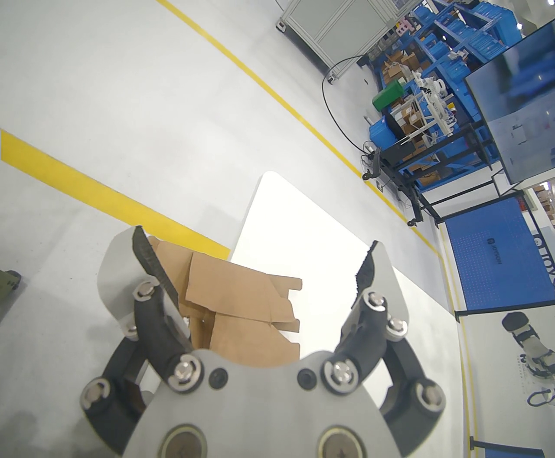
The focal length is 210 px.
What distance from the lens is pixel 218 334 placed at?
9.52 inches

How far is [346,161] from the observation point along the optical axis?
209.7 cm

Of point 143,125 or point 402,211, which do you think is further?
point 402,211

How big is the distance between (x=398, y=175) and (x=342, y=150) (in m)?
0.839

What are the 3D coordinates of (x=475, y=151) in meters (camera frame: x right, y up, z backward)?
(2.075, 0.807, -1.904)

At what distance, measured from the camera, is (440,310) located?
720 mm

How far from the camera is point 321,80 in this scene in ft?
8.085

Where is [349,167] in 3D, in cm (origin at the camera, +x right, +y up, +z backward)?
(85.3, 66.4, -208.7)

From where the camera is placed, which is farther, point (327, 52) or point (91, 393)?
point (327, 52)

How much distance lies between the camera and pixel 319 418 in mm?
50

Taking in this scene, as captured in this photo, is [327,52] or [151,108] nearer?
[151,108]

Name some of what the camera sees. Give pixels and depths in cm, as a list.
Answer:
- carton (243, 303): 27.2 cm

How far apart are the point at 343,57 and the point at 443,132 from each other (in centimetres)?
146.0

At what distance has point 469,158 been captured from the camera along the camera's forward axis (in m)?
2.418

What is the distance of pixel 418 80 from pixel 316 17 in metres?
1.360

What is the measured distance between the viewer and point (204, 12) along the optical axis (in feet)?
4.960

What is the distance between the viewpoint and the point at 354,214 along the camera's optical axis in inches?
72.00

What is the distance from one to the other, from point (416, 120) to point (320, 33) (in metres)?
1.687
